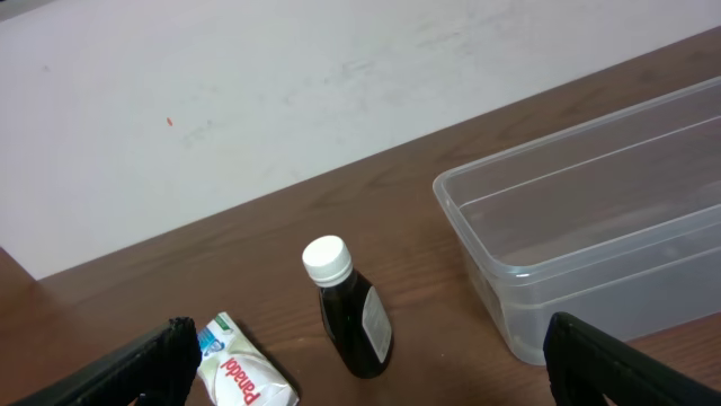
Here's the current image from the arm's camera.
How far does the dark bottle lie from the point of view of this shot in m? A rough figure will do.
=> It's 0.25 meters away.
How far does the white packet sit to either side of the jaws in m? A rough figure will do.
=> Probably 0.09 meters to the left.
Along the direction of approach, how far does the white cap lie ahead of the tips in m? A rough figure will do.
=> I'd say 0.13 meters.
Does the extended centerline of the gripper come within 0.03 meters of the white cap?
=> Nope
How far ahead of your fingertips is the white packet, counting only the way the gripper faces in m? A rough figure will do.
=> 0.12 meters or so.
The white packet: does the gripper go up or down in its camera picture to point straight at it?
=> Looks like down.
